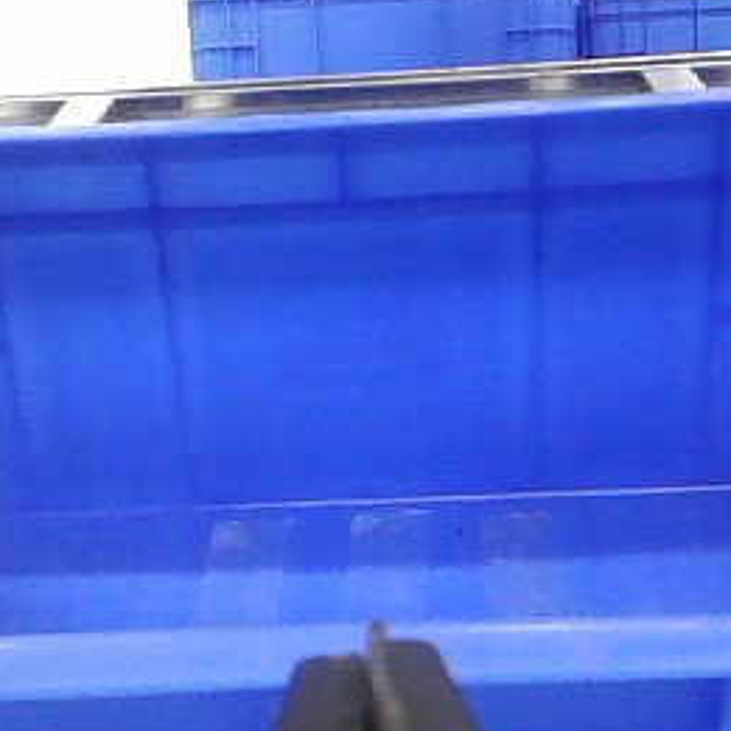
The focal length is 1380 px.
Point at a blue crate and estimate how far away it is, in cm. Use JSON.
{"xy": [435, 9], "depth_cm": 149.3}
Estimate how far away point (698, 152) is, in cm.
48.9
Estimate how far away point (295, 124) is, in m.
0.490
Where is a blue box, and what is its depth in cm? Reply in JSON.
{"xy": [695, 18], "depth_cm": 179.1}
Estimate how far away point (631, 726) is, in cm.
21.4
